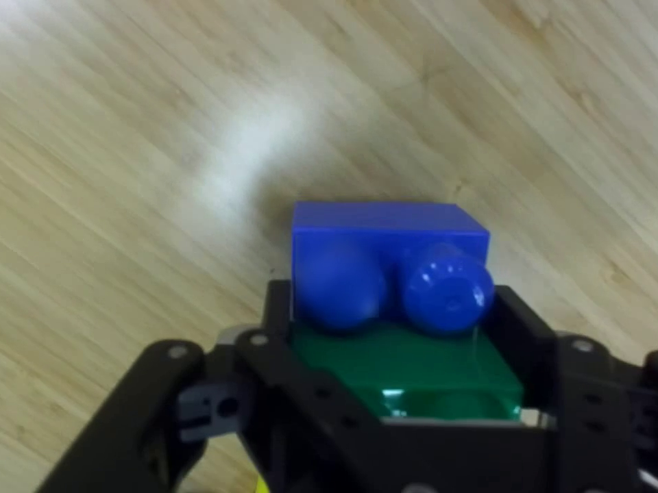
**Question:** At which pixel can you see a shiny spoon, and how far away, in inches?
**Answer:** I can't see the shiny spoon here.

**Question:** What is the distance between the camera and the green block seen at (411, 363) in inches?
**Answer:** Depth: 5.3 in.

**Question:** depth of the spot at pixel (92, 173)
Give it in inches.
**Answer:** The depth is 7.6 in.

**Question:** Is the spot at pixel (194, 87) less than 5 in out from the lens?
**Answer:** Nope

